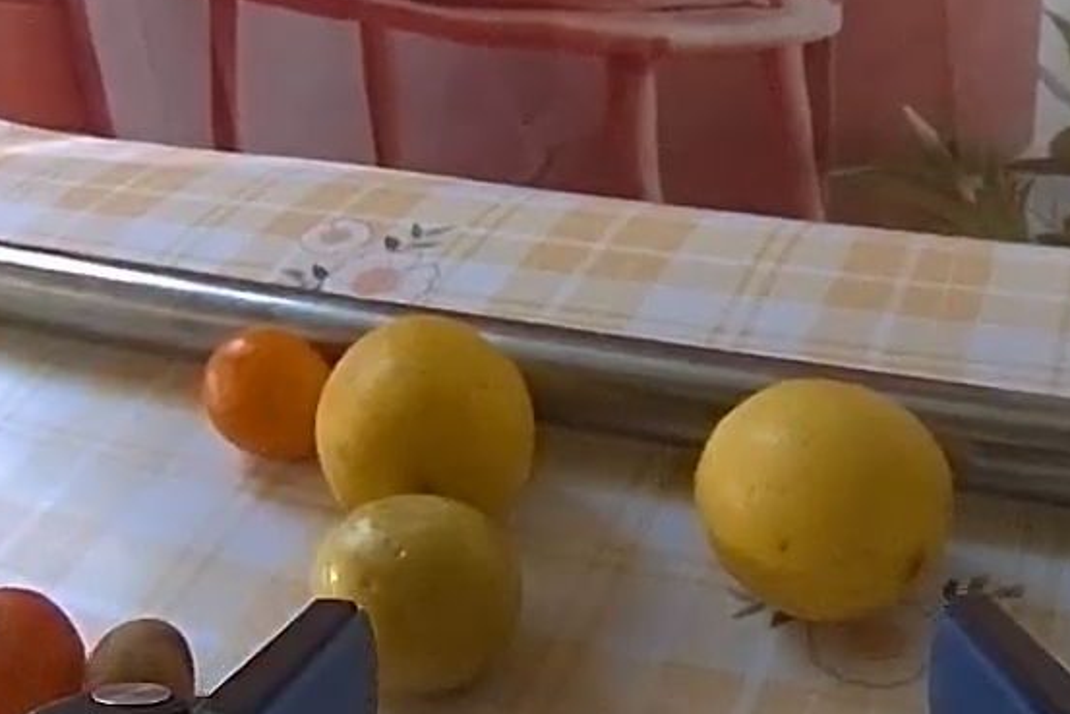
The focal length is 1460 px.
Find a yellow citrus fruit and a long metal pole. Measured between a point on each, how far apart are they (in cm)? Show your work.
Yellow citrus fruit: pixel (821, 484), depth ≈ 31.1 cm
Long metal pole: pixel (1047, 449), depth ≈ 35.0 cm
Difference across the image ≈ 6.1 cm
Depth difference = 35.0 - 31.1 = 3.9 cm
Total distance = sqrt(difference across the image^2 + depth difference^2) = sqrt(6.1^2 + 3.9^2) = 7.2 cm
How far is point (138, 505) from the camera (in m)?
0.387
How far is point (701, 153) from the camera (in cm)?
84.1
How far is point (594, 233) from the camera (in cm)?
51.0
